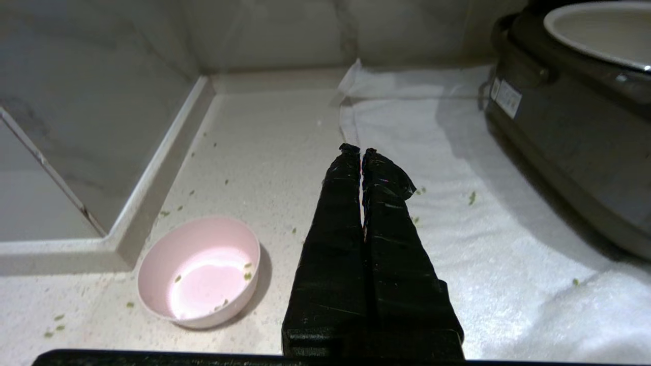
less depth (the spot at x=487, y=123 vs the spot at x=584, y=167): the spot at x=584, y=167
the bowl at x=199, y=271 depth: 373 millimeters
camera range to the spot at x=519, y=237: 380 millimeters
estimated 3D distance, the bowl at x=199, y=271 to the spot at x=519, y=237: 364 millimeters
the spot at x=487, y=123 to the spot at x=584, y=167 dist: 206 millimeters
